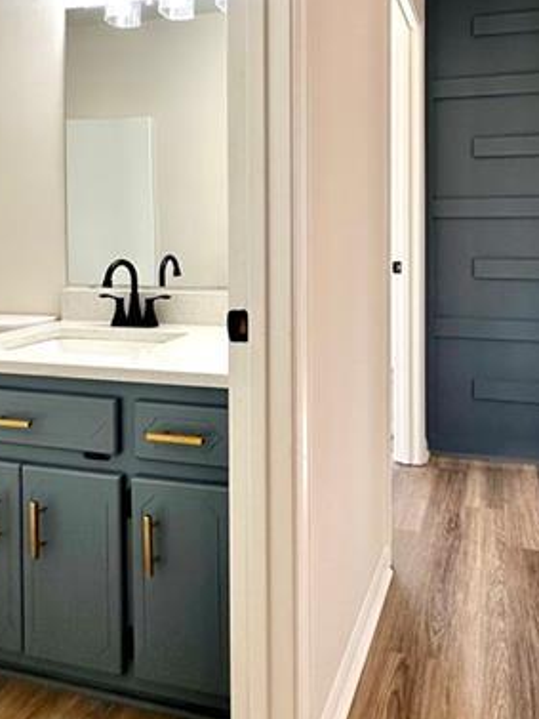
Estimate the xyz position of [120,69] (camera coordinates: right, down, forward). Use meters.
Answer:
(-0.49, -0.95, 2.13)

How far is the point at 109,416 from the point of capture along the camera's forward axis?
1.65 meters

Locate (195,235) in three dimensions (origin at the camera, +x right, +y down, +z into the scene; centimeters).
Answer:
(-23, -40, 215)

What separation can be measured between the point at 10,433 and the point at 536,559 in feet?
5.50

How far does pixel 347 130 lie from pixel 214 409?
0.72 m

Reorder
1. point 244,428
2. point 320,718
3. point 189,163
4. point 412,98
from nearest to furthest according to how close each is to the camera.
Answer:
1. point 244,428
2. point 320,718
3. point 189,163
4. point 412,98

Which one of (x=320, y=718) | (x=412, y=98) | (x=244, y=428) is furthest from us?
(x=412, y=98)

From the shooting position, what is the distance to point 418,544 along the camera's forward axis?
2485 mm

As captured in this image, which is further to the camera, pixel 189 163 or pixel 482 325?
pixel 482 325

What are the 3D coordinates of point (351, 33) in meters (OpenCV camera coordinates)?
(0.20, -0.82, 1.57)

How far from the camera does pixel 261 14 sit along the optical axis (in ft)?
3.72

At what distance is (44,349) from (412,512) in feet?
5.01

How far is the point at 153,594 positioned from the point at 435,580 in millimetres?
979

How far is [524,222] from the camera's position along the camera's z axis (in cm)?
295

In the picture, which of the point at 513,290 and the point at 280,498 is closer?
the point at 280,498

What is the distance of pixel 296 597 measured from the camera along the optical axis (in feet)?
4.43

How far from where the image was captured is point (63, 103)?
2.23m

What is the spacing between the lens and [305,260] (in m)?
1.25

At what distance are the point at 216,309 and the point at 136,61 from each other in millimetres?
846

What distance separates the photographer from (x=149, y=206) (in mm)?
2184

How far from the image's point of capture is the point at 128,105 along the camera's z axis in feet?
7.05

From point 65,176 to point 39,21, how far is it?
0.53 m
